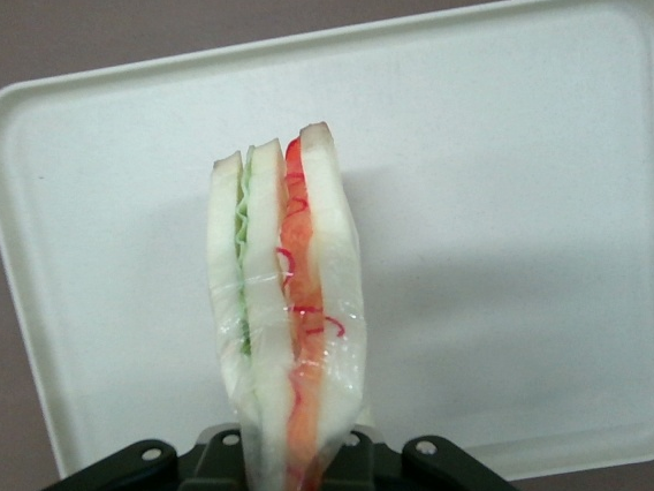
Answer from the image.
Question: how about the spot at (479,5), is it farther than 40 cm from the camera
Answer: no

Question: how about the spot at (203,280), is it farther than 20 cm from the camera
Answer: yes

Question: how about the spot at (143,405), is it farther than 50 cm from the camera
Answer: no

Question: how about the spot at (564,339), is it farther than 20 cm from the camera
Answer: yes

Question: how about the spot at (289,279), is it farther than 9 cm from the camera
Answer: yes

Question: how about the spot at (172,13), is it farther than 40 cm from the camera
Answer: no

